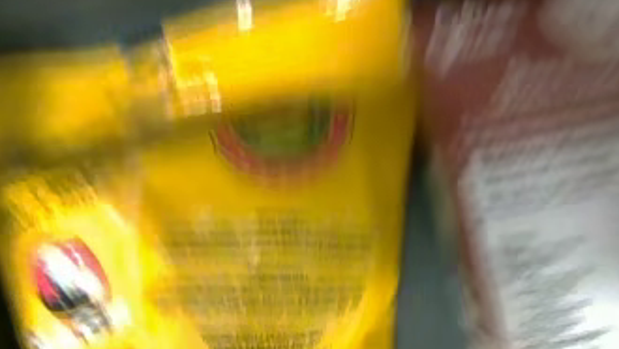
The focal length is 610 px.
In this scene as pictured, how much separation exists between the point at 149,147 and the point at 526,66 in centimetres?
8.2

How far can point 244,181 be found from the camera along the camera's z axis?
0.129 metres

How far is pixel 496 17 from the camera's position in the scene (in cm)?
11.4

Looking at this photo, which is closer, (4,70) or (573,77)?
(573,77)

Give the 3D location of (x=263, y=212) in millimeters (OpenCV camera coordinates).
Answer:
(-9, 8, 128)

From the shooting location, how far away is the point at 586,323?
0.114 meters

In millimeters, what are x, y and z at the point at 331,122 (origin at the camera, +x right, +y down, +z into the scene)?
(5, -11, 131)

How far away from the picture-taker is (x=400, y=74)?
131 millimetres

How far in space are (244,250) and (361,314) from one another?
2.8 cm

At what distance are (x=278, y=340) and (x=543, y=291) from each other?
5.4cm

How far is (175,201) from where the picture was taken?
0.424ft

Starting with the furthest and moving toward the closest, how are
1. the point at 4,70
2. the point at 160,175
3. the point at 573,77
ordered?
the point at 4,70 > the point at 160,175 > the point at 573,77

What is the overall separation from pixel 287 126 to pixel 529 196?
52 mm

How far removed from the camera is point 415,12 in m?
0.124

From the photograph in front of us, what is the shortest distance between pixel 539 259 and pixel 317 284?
0.147 feet

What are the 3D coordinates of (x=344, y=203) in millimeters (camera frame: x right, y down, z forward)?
(8, 6, 129)

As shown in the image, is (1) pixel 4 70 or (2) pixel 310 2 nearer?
(2) pixel 310 2

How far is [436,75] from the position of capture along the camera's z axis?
121 millimetres

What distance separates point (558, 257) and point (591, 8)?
0.047 meters

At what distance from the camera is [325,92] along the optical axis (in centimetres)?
13.4

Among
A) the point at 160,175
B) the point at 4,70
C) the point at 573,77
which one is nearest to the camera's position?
the point at 573,77

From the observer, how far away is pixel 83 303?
0.453ft
